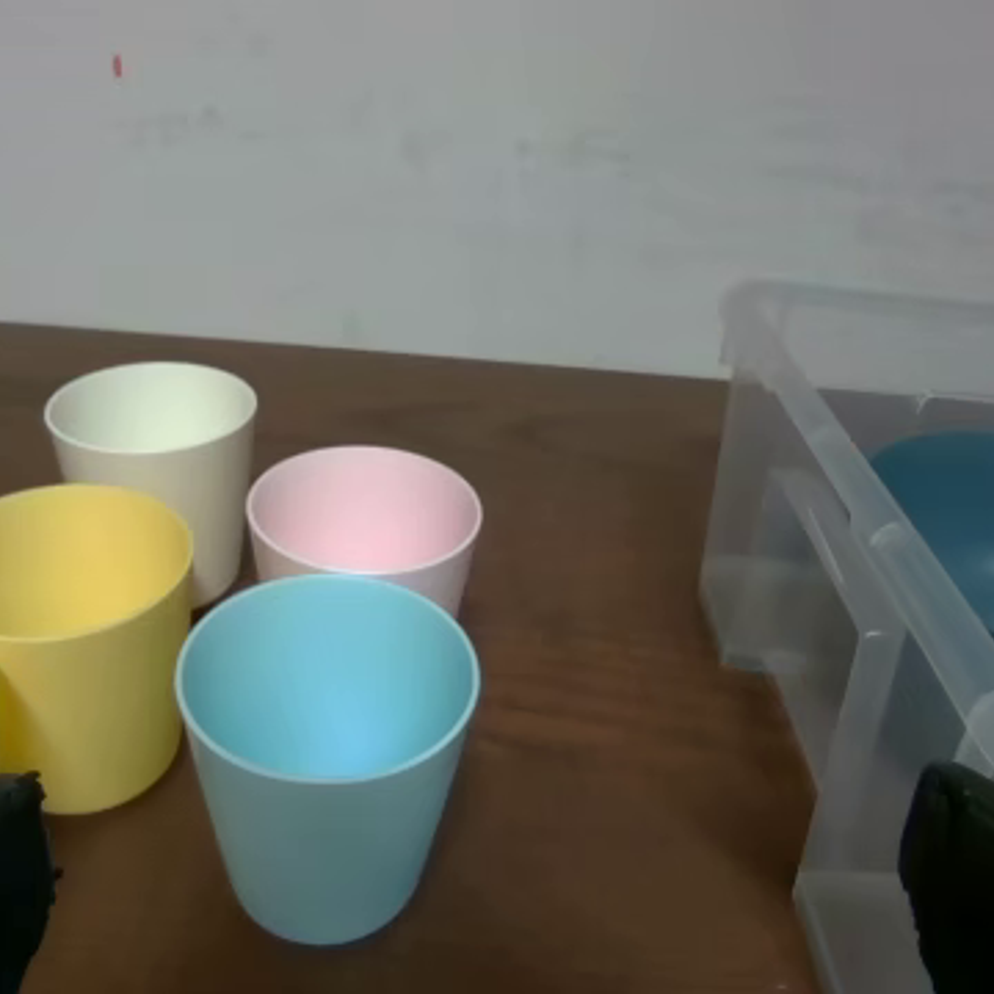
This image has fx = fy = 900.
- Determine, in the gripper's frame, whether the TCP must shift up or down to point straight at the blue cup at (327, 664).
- Down.
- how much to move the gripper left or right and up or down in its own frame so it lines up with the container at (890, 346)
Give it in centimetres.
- Right by 17.5 centimetres and down by 3.2 centimetres.
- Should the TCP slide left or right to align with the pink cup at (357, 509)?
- Left.
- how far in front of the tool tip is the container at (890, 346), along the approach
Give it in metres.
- 0.283 metres.
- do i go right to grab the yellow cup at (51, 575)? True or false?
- False.
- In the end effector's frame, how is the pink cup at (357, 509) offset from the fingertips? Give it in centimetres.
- Left by 4.2 centimetres, down by 9.4 centimetres and forward by 25.8 centimetres.
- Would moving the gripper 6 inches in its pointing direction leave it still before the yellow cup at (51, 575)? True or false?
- True.
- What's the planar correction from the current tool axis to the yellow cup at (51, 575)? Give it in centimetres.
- Left by 14.3 centimetres and down by 9.0 centimetres.
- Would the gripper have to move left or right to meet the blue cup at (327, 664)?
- Left.
